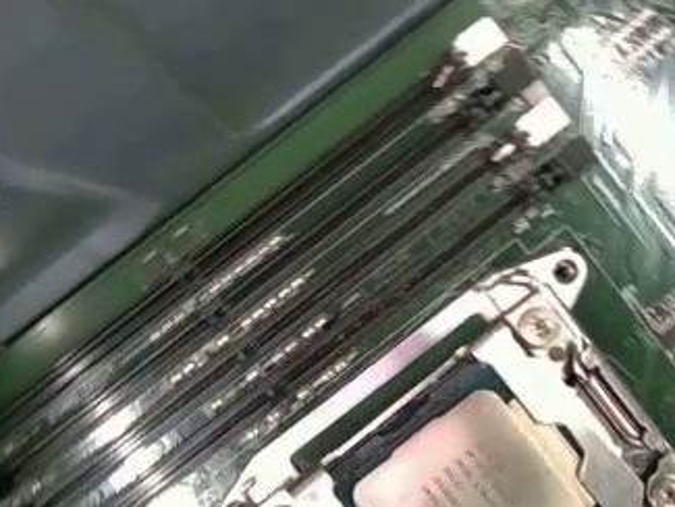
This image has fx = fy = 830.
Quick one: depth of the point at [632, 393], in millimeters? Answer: About 177 mm
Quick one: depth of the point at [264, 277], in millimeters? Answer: About 181 mm
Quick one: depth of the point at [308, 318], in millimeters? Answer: About 181 mm
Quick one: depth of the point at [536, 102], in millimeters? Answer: About 177 mm
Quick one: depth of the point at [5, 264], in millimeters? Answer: About 149 mm
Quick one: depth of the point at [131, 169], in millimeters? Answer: About 144 mm
